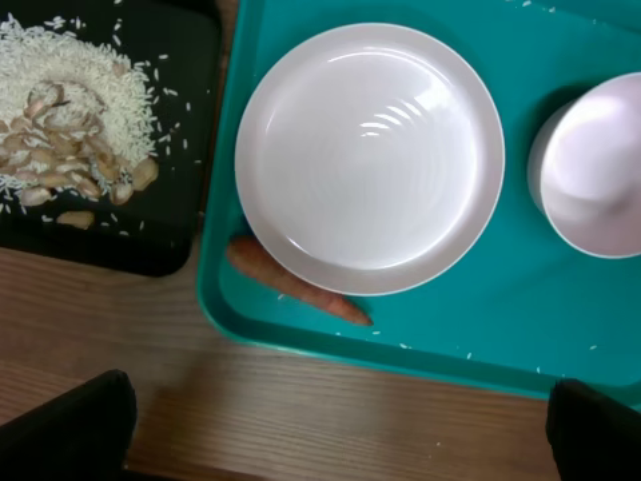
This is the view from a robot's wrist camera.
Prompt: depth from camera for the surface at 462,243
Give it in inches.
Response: I'd estimate 12.4 in.

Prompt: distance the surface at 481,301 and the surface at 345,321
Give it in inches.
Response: About 4.4 in apart.

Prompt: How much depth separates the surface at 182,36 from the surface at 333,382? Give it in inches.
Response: The surface at 333,382 is farther by 3.0 in.

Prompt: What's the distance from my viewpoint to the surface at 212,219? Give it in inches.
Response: That's 12.5 in.

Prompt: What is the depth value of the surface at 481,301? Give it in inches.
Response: Depth: 13.7 in.

